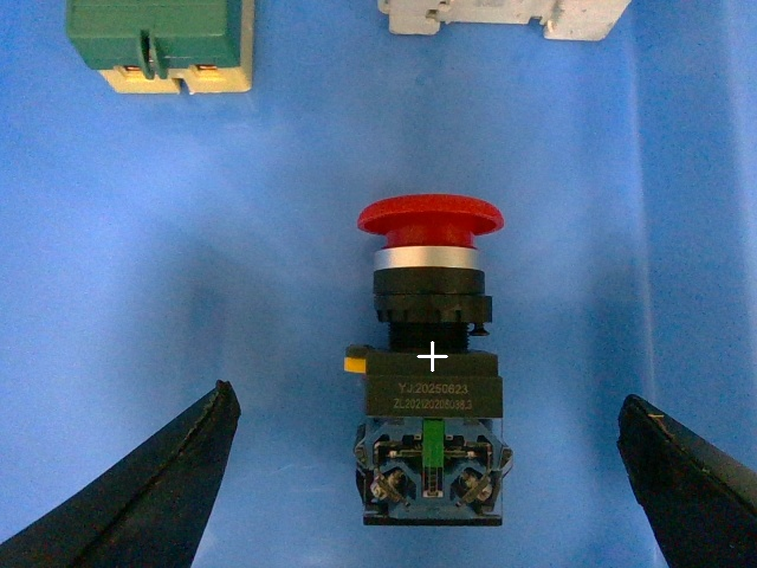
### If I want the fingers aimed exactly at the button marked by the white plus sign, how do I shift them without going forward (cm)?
0.3 cm right, 0.3 cm up

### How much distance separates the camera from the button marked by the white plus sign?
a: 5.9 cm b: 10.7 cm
b

